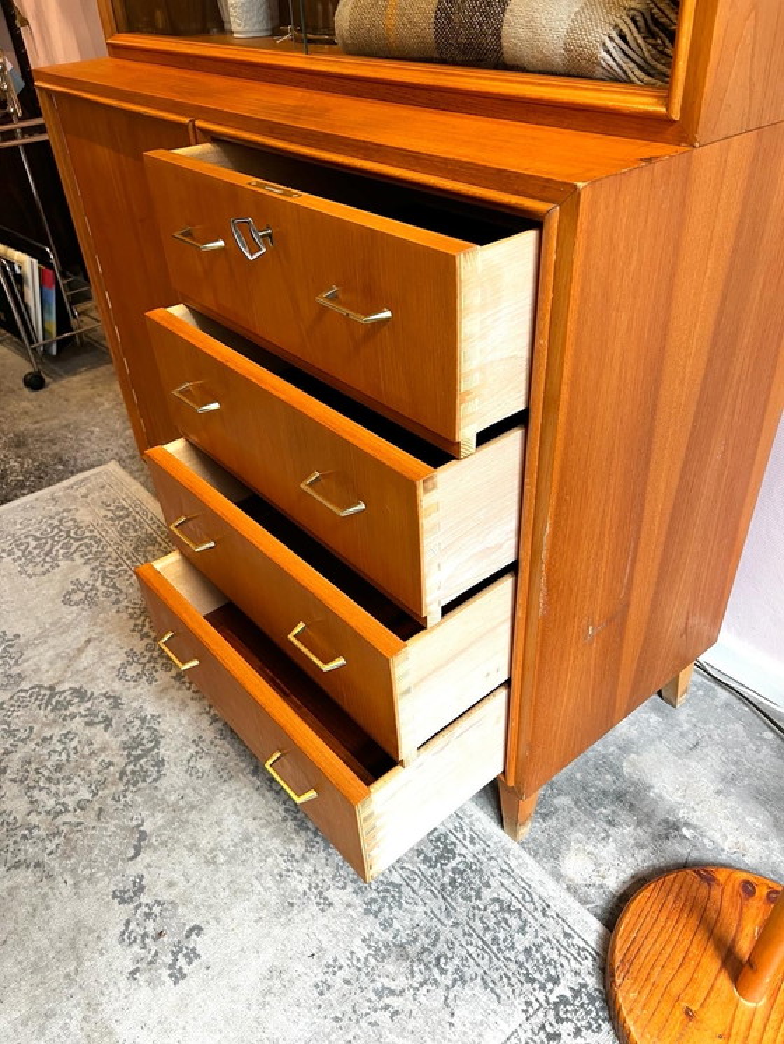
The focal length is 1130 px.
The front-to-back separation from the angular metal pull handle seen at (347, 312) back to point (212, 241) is twenty-three centimetres.
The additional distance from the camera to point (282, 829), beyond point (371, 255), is sixty centimetres.
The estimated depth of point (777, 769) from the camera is one hundred eighty-eight centimetres.
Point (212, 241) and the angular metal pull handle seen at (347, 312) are thirty-three centimetres apart.
